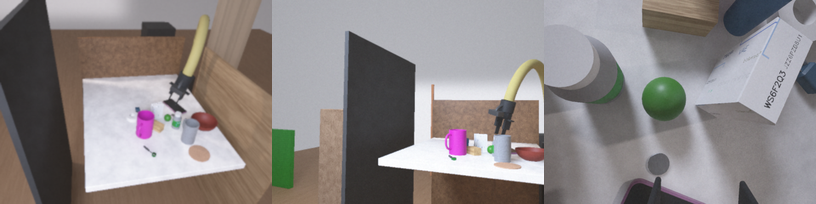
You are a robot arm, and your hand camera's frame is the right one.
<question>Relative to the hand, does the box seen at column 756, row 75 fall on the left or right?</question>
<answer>right</answer>
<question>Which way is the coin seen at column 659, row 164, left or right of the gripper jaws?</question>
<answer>left</answer>
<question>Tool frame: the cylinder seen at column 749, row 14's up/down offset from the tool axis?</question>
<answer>up: 125 mm</answer>
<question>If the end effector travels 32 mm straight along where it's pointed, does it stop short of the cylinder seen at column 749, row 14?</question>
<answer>yes</answer>
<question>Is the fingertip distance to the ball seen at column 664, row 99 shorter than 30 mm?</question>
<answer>no</answer>
